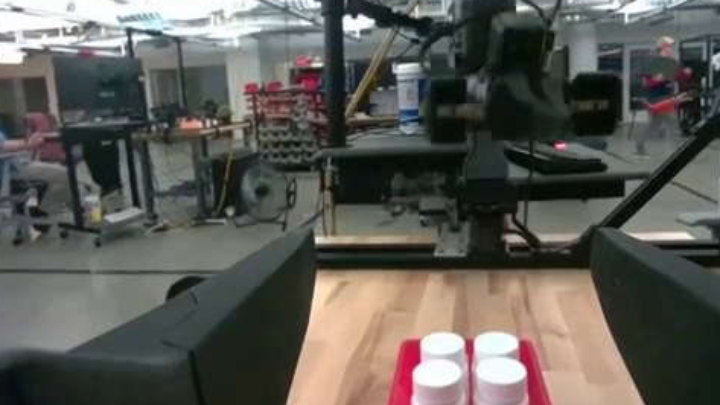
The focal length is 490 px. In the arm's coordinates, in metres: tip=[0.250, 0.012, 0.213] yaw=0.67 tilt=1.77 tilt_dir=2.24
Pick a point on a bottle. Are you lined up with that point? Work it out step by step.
Bottle: pixel (439, 402)
Spot straight below the gripper: below the image
Gap right in the image: about 0.000 m
Gap up in the image: about 0.218 m
Image right, in the arm's axes = (cos(yaw), sin(yaw)) = (cos(0.67), sin(0.67)) = (0.784, 0.621)
Image up, in the arm's axes = (-sin(yaw), cos(yaw)) = (-0.621, 0.784)
Move = gap right * image right + gap up * image up = 0.000 * (0.784, 0.621) + 0.218 * (-0.621, 0.784) = (-0.135, 0.171) m
Goal = tip + move = (0.250, 0.012) + (-0.135, 0.171) = (0.115, 0.183) m
Length of the move = sqrt((-0.135)^2 + 0.171^2) = 0.218 m
Lined up (within 0.02 m)? 0.218 >= 0.02, so no
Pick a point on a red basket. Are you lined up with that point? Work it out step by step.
Red basket: pixel (401, 389)
Spot straight below the gripper: below the image
Gap right in the image: about -0.030 m
Gap up in the image: about 0.256 m
Image right, in the arm's axes = (cos(yaw), sin(yaw)) = (cos(0.67), sin(0.67)) = (0.784, 0.621)
Image up, in the arm's axes = (-sin(yaw), cos(yaw)) = (-0.621, 0.784)
Move = gap right * image right + gap up * image up = -0.030 * (0.784, 0.621) + 0.256 * (-0.621, 0.784) = (-0.182, 0.182) m
Goal = tip + move = (0.250, 0.012) + (-0.182, 0.182) = (0.068, 0.194) m
Length of the move = sqrt((-0.182)^2 + 0.182^2) = 0.257 m
Lined up (within 0.02 m)? 0.257 >= 0.02, so no
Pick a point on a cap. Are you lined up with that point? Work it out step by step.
Cap: pixel (500, 372)
Spot straight below the gripper: below the image
Gap right in the image: about 0.046 m
Gap up in the image: about 0.232 m
Image right, in the arm's axes = (cos(yaw), sin(yaw)) = (cos(0.67), sin(0.67)) = (0.784, 0.621)
Image up, in the arm's axes = (-sin(yaw), cos(yaw)) = (-0.621, 0.784)
Move = gap right * image right + gap up * image up = 0.046 * (0.784, 0.621) + 0.232 * (-0.621, 0.784) = (-0.108, 0.210) m
Goal = tip + move = (0.250, 0.012) + (-0.108, 0.210) = (0.142, 0.222) m
Length of the move = sqrt((-0.108)^2 + 0.210^2) = 0.236 m
Lined up (within 0.02 m)? 0.236 >= 0.02, so no
